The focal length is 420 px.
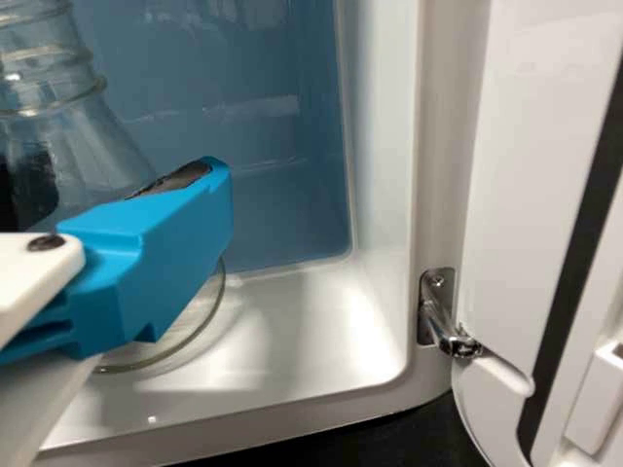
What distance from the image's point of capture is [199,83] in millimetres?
197

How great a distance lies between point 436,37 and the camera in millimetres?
103

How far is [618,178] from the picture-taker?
3.25 inches

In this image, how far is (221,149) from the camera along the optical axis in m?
0.212

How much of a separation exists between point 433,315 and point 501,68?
0.274 ft

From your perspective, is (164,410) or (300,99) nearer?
(164,410)

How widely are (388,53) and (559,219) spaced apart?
6.6cm

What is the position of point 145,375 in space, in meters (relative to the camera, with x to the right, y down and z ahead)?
(-0.071, 0.062, 0.187)

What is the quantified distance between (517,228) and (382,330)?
9.0 cm

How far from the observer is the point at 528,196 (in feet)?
0.331

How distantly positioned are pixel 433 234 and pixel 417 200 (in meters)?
0.013

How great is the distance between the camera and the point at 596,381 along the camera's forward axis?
10.3 centimetres

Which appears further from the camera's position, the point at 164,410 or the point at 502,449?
the point at 164,410

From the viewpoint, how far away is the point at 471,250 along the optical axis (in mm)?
125

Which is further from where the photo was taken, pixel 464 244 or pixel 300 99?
pixel 300 99

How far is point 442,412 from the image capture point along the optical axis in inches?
7.03

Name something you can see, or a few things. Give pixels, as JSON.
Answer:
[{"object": "clear glass conical flask", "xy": [58, 126]}]

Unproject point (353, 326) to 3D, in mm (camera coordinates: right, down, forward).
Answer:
(21, 42, 194)
